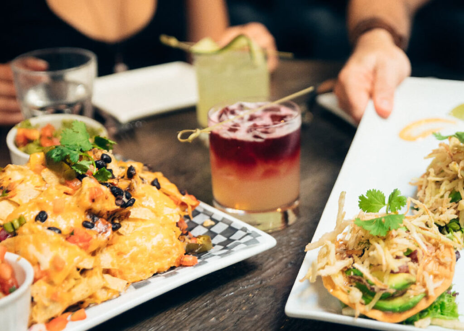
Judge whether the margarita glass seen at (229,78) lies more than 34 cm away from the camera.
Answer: yes
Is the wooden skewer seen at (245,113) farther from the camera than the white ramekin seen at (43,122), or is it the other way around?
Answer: the white ramekin
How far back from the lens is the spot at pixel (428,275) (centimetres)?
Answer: 44.7 cm
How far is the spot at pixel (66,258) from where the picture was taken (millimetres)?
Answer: 456 mm
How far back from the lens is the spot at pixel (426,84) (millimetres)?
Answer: 697 mm
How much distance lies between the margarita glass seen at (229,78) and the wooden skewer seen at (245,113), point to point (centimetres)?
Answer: 20.4 cm
